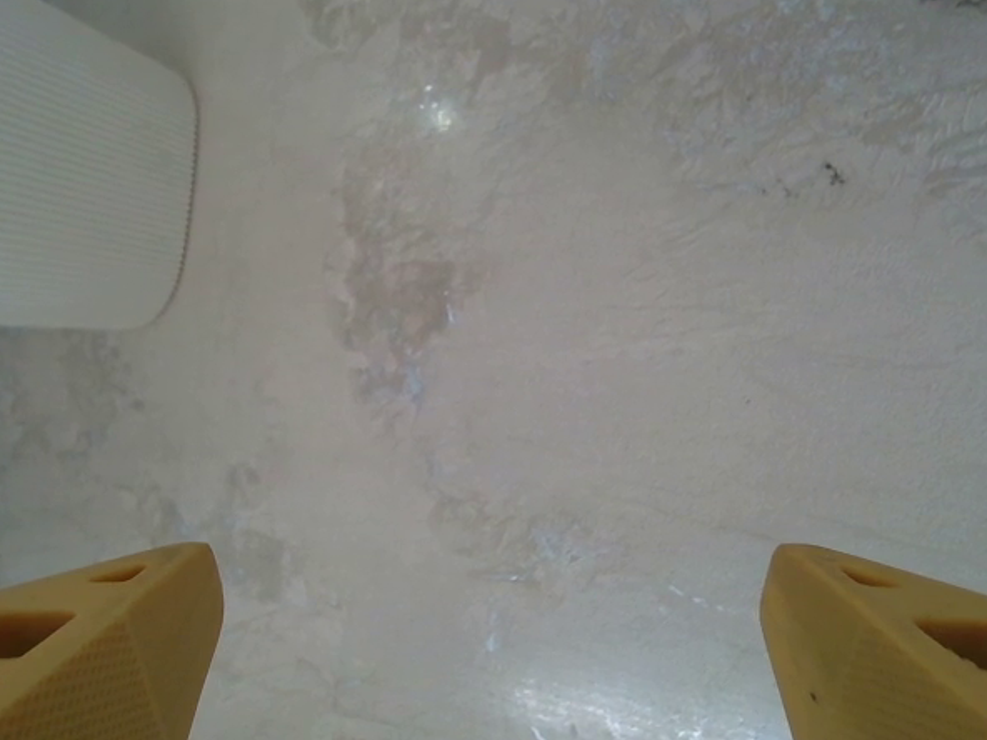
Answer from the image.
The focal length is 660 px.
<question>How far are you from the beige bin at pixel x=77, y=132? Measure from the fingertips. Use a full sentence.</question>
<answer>Distance from the claw tips to the beige bin at pixel x=77, y=132 is estimated at 16.6 in.</answer>
